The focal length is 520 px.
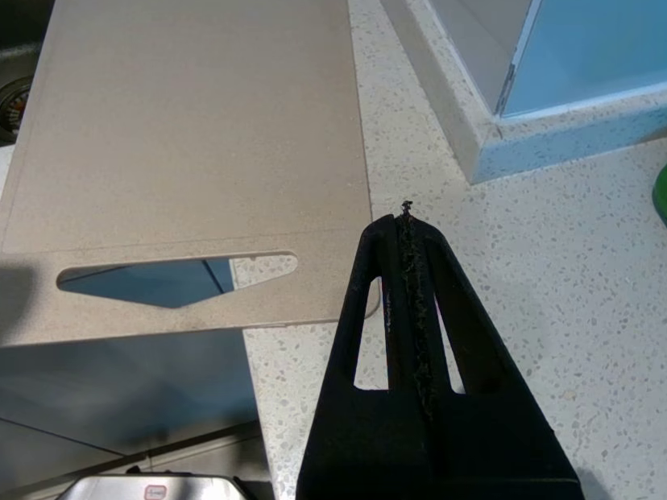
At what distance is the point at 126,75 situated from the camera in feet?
1.394

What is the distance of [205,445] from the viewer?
110.6cm

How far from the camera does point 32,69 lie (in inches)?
28.77

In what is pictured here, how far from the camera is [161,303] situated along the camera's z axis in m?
0.355

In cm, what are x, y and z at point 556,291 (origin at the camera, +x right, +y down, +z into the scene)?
(13.9, 2.7, 32.4)

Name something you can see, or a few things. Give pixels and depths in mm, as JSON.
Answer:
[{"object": "cutting board", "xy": [197, 113], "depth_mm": 403}, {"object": "tabletop", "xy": [557, 297], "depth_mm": 322}]

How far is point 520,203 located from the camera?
354mm

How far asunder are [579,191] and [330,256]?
17.8 cm

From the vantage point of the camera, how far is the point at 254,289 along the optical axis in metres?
0.330

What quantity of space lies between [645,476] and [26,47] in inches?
33.73

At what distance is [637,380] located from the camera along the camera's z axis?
0.296 metres

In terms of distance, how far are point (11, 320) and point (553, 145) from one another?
0.365 metres

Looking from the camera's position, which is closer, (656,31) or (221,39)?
(656,31)

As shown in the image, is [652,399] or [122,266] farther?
[122,266]

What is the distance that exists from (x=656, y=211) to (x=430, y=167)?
0.504ft

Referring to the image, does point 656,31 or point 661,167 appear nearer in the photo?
point 656,31

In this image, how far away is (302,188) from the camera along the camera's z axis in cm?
36.8

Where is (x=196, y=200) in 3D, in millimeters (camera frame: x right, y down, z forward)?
(-96, -34, 369)
